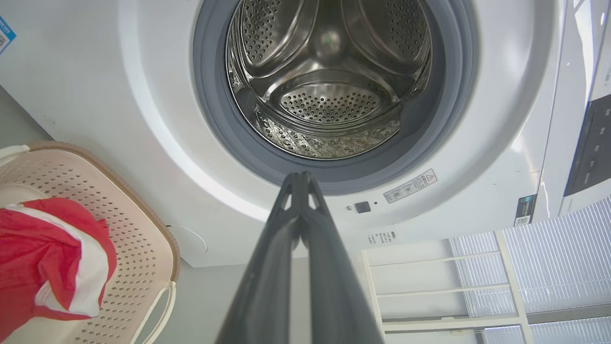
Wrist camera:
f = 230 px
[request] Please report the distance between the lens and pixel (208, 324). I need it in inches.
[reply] 24.0 inches.
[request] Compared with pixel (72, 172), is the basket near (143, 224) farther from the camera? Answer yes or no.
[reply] Yes.
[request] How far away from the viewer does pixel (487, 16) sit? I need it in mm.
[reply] 229 millimeters.
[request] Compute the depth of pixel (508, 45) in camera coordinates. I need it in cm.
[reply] 23.9 centimeters.
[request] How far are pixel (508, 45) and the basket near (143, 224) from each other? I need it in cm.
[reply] 57.7 centimeters.
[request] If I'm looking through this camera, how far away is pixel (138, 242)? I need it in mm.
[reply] 424 millimeters.
